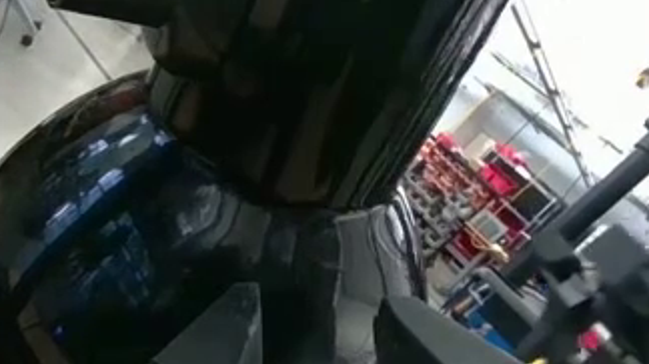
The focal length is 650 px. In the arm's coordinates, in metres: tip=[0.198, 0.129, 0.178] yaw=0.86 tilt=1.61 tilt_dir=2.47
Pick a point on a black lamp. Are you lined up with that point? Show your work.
Black lamp: at (219, 237)
Going straight down, the gripper lands at: (307, 334)
Offset right in the image: about -0.021 m
Offset up in the image: about 0.007 m
Image right, in the arm's axes = (cos(yaw), sin(yaw)) = (cos(0.86), sin(0.86)) = (0.652, 0.758)
Image up, in the arm's axes = (-sin(yaw), cos(yaw)) = (-0.758, 0.652)
Move = offset right * image right + offset up * image up = -0.021 * (0.652, 0.758) + 0.007 * (-0.758, 0.652) = (-0.019, -0.011) m
Target = tip + move = (0.198, 0.129) + (-0.019, -0.011) = (0.179, 0.118) m
Distance to move = sqrt((-0.019)^2 + (-0.011)^2) = 0.022 m
Lined up (within 0.02 m)? 0.022 >= 0.02, so no
